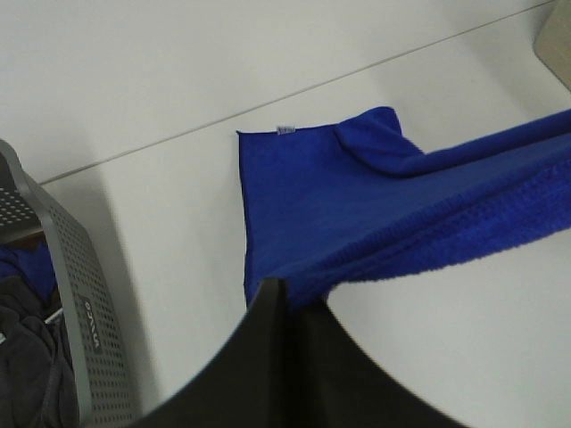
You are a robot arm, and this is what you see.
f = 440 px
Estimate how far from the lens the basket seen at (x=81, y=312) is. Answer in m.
0.392 m.
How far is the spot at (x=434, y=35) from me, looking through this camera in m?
0.707 m.
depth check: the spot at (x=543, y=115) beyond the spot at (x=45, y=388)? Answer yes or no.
Yes.
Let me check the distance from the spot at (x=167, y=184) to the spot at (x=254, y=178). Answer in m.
0.118 m.
